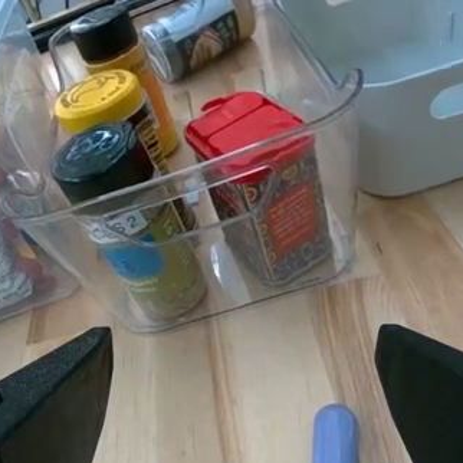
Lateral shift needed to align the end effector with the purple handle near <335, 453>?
Right: 4.4 centimeters

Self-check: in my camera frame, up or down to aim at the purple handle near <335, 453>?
Down

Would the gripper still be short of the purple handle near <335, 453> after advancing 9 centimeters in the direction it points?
Nope

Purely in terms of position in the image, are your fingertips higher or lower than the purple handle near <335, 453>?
Higher

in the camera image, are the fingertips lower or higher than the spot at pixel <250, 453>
Higher

